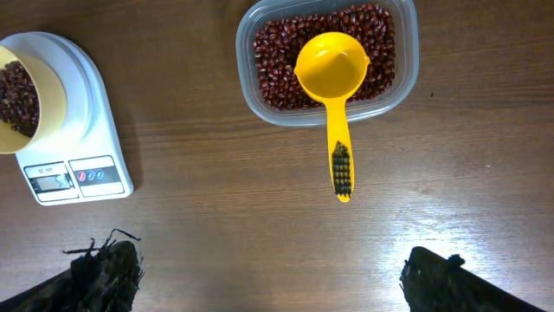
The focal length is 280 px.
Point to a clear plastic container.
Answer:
(402, 74)

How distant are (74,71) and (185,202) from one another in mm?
208

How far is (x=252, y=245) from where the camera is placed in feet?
1.262

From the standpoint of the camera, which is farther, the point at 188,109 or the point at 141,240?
the point at 141,240

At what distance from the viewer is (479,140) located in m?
0.315

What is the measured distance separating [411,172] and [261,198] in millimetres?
187

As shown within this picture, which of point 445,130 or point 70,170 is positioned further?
point 70,170

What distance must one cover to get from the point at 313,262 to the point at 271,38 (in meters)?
0.282

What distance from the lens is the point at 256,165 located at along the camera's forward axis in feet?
1.181

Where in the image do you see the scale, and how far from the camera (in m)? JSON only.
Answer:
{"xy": [91, 130], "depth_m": 0.357}

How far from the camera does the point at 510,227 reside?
1.081 ft

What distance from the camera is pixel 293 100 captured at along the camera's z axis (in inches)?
11.62

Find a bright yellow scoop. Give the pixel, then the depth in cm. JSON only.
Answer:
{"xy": [333, 64], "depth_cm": 27.2}

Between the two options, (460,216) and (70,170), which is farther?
(70,170)

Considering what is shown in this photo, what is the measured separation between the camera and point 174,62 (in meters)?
0.348

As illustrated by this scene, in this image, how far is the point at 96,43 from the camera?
0.358m

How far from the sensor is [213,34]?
1.098 feet

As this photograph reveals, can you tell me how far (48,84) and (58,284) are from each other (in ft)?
1.092

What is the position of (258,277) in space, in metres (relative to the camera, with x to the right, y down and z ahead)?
(-0.023, 0.172, 0.394)

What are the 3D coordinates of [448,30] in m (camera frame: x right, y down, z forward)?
(0.186, -0.133, 0.297)

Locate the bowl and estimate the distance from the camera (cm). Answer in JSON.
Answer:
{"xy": [48, 109], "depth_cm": 30.2}
